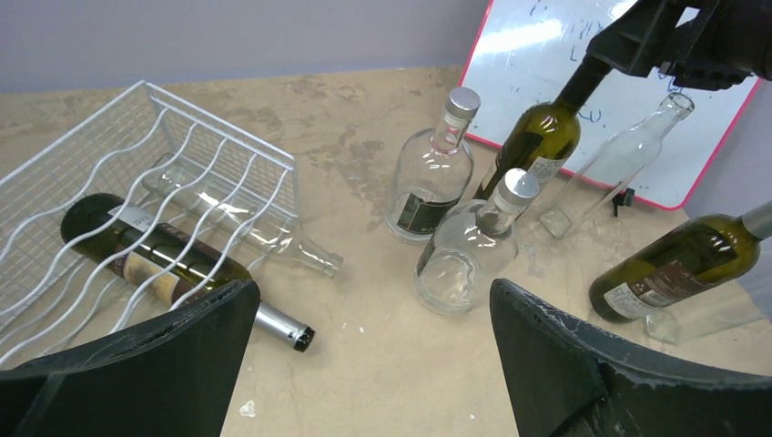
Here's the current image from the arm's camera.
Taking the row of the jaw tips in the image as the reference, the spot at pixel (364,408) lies below it.
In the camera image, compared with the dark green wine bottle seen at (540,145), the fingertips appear lower.
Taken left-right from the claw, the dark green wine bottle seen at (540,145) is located 17.9 cm right.
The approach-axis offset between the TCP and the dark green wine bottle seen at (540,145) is 28.6 cm.
